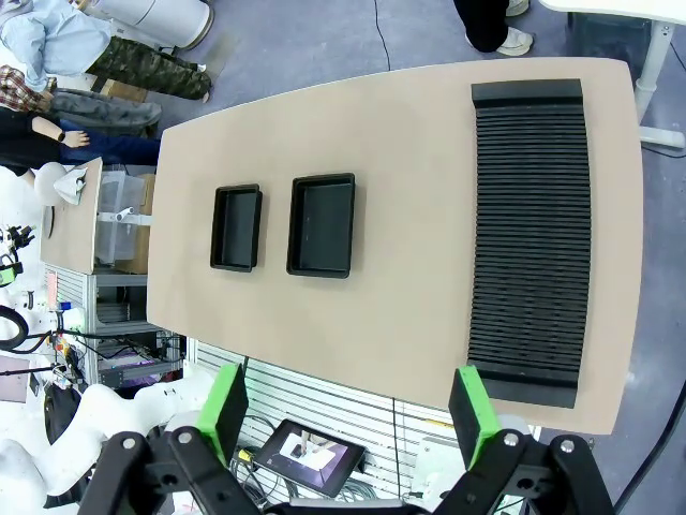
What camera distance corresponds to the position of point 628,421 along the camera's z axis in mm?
1079

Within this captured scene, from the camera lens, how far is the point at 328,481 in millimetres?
763

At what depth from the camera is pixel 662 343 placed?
40.66 inches

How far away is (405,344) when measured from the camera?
0.644m

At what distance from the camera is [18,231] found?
157.2cm

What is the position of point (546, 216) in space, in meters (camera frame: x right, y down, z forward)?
(0.300, -0.074, 0.508)

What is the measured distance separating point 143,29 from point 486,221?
2.686 m

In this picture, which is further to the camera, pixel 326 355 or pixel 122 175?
pixel 122 175

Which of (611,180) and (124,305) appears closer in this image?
(611,180)

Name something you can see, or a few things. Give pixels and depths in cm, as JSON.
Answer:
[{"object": "rack", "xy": [531, 231], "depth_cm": 52.1}]

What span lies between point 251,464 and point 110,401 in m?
0.431

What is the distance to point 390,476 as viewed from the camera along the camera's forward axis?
2.602ft

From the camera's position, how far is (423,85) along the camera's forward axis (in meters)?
0.630

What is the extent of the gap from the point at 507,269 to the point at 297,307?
413 millimetres

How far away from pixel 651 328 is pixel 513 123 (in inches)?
43.48

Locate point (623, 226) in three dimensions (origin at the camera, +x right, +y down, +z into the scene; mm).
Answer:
(414, -59, 458)

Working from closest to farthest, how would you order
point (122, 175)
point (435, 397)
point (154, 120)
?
point (435, 397)
point (122, 175)
point (154, 120)

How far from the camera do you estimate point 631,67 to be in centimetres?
91.2
